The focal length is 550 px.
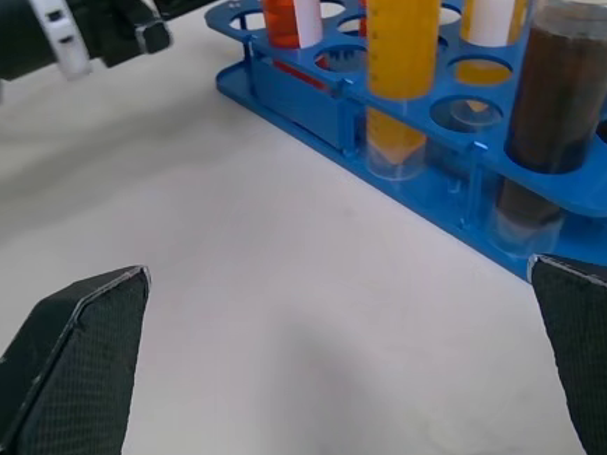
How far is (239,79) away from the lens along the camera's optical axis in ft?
1.142

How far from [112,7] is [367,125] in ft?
0.431

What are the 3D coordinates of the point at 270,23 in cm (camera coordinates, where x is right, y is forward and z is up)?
(-1.7, 28.4, 10.4)

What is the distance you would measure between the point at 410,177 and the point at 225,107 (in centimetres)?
13.0

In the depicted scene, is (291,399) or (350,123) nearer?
(291,399)

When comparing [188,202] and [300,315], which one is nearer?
[300,315]

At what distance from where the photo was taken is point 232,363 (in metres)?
0.190

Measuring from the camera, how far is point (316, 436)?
16.7 cm

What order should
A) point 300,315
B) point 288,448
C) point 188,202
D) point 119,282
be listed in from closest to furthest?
point 119,282 < point 288,448 < point 300,315 < point 188,202

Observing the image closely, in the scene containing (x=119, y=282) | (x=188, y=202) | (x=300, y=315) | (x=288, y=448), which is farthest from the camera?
(x=188, y=202)

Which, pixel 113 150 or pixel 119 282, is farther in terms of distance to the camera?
pixel 113 150

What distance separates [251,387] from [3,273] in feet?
0.416

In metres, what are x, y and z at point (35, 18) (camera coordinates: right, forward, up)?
(-0.093, 0.190, 0.073)

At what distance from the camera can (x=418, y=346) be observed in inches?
7.56

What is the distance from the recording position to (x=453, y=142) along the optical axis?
217 mm

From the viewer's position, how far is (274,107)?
31.1 cm

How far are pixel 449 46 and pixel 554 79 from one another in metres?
0.098

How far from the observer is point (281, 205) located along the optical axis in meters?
0.258

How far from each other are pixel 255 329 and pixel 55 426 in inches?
5.55

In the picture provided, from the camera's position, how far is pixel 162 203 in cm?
26.3

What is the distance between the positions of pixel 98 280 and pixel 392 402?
120 millimetres

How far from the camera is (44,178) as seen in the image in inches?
11.17

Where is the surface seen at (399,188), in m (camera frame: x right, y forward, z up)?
(0.044, 0.256, 0.018)
